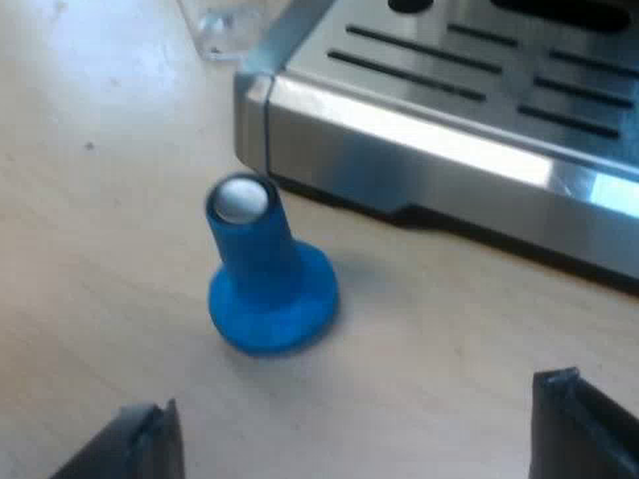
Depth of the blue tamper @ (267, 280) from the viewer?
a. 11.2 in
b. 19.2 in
a. 11.2 in
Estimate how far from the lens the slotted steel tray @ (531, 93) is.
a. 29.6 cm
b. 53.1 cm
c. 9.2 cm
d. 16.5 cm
a. 29.6 cm
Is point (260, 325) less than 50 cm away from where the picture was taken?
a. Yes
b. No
a. Yes
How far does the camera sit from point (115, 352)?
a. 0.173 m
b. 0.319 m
b. 0.319 m
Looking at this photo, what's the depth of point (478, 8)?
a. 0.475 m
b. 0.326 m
b. 0.326 m
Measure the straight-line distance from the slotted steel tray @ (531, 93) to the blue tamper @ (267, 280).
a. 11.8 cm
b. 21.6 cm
a. 11.8 cm
